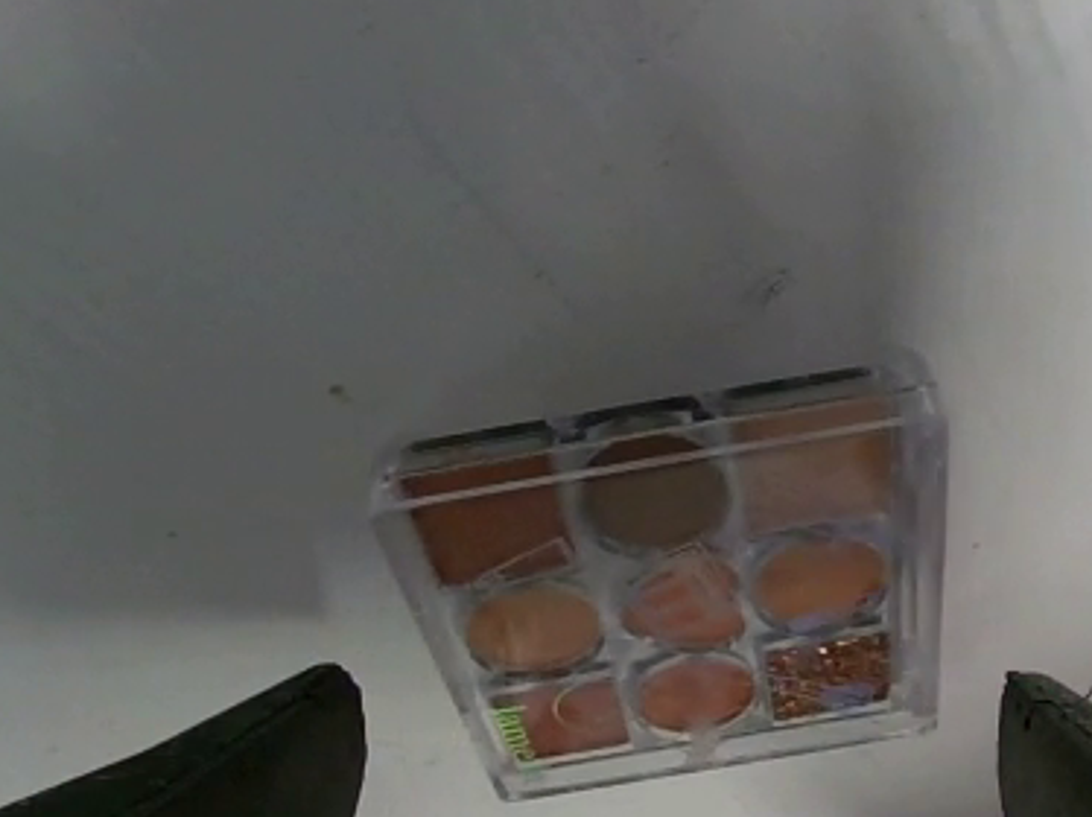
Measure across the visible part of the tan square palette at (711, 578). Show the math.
True span ≈ 7.6 cm
Edge pixels: (420, 630), (938, 539)
Span in the image = √((938 − 420)² + (630 − 539)²) = 526 px
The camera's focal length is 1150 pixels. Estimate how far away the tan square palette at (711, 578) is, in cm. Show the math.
Distance from the camera = focal length × true span ÷ span in the image = 1150 × 7.6 ÷ 526 = 16.6 cm
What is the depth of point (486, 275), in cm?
12.7
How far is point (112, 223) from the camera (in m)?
0.118
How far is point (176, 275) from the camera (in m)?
0.123
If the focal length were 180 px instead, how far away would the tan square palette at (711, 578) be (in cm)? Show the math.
Distance from the camera = focal length × true span ÷ span in the image = 180 × 7.6 ÷ 526 = 2.6 cm
